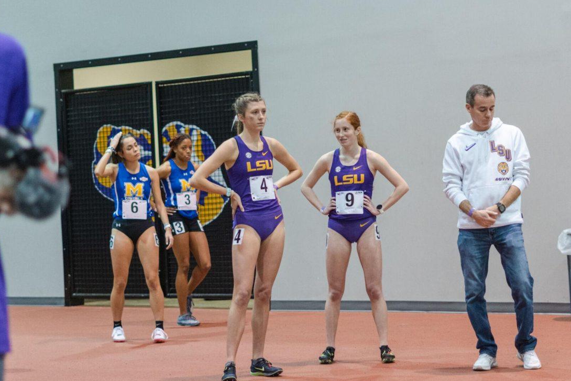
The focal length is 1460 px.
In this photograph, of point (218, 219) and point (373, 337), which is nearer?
point (373, 337)

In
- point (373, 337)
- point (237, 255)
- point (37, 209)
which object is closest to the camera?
point (37, 209)

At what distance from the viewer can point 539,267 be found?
14389mm

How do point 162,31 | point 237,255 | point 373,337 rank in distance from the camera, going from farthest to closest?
point 162,31, point 373,337, point 237,255

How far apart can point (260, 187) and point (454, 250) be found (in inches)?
248

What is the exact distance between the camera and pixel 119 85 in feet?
59.9

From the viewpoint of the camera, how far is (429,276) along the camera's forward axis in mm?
15272

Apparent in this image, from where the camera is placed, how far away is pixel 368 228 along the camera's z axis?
1016 cm

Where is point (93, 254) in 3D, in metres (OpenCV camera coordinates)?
(-2.45, 0.81, 18.59)

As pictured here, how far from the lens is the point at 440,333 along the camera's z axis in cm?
1247

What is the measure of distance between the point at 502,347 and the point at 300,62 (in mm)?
6412

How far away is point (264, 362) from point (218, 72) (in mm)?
10827

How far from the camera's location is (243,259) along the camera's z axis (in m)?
8.85

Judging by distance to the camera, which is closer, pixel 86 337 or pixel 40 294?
pixel 86 337

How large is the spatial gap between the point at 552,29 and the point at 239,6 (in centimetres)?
426

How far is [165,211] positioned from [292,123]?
3.85 m

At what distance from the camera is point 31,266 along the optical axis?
19233 mm

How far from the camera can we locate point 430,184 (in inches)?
599

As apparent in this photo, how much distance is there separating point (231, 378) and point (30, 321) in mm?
7738

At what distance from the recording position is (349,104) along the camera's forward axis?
52.3ft

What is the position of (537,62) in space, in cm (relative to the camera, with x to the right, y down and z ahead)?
(248, -126, 1435)

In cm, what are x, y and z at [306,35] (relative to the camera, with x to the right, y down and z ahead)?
(24, -173, 1635)

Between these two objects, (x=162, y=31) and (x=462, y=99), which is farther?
(x=162, y=31)
